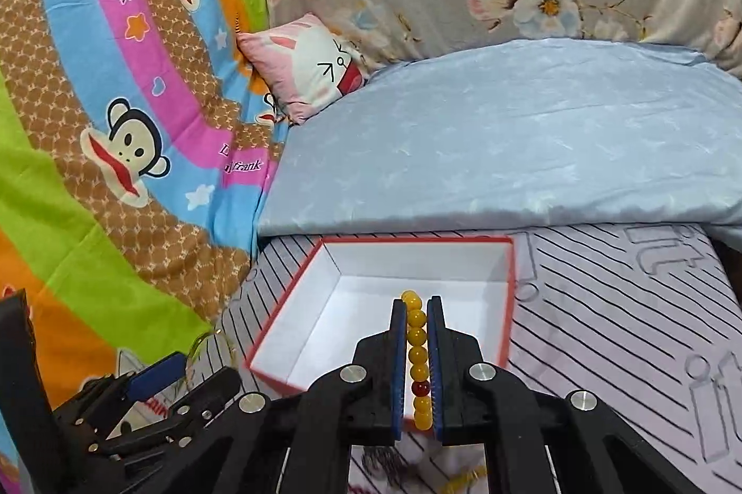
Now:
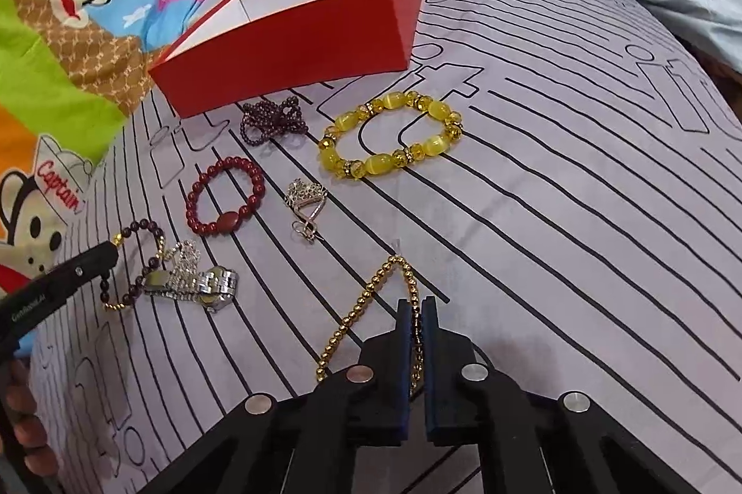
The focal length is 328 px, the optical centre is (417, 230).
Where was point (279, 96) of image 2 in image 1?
hidden
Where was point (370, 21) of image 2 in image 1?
hidden
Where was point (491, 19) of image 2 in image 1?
[578, 347]
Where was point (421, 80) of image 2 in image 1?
hidden
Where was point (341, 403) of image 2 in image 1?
on the gripper
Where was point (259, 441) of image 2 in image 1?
on the gripper
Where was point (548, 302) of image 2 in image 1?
out of view
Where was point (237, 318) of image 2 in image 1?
out of view
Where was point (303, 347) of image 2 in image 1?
out of view
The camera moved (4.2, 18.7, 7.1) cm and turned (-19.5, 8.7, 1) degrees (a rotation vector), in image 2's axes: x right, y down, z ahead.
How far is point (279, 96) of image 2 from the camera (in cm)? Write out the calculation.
Same point in image 1: hidden, so can't triangulate
Depth ≈ 22.2 cm
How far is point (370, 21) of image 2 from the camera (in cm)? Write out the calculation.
Same point in image 1: hidden, so can't triangulate
Depth ≈ 17.4 cm
